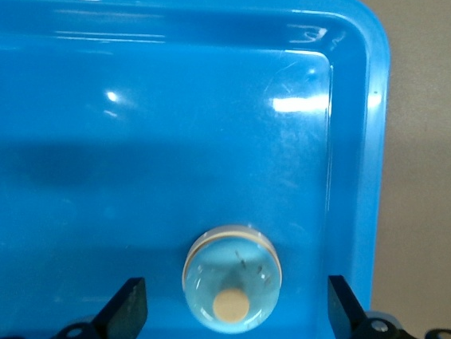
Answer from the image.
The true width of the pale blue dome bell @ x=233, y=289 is 0.06 meters.
